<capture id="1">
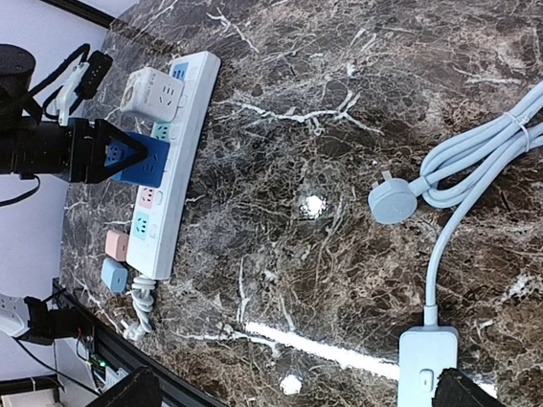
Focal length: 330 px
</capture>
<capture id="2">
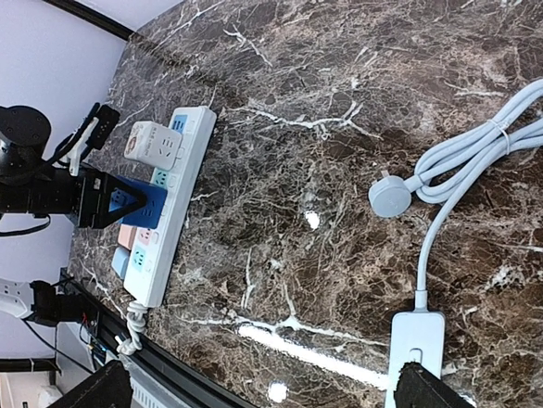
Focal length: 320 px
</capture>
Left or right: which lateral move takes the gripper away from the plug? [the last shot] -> Left
